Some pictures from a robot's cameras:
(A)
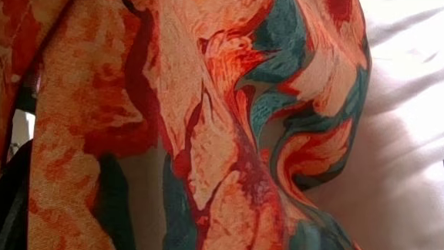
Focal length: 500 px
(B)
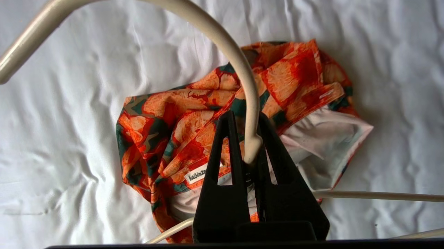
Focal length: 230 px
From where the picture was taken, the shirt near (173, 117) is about 315 millimetres away.
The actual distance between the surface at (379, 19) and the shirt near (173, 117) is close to 328 millimetres.
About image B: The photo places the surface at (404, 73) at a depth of 328 millimetres.
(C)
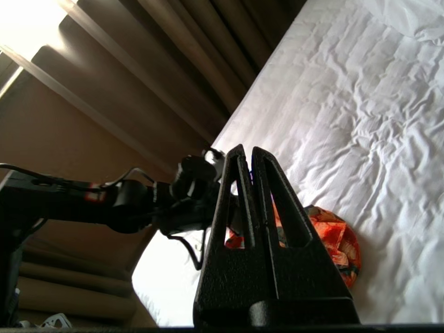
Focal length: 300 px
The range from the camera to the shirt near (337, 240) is 624 millimetres.
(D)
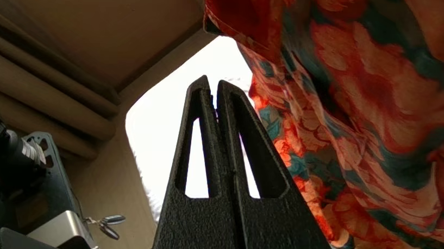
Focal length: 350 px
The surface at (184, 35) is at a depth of 1779 millimetres.
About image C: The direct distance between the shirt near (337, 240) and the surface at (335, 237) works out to 8 millimetres.
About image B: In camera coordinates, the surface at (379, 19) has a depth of 321 millimetres.
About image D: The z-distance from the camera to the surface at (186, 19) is 1712 millimetres.
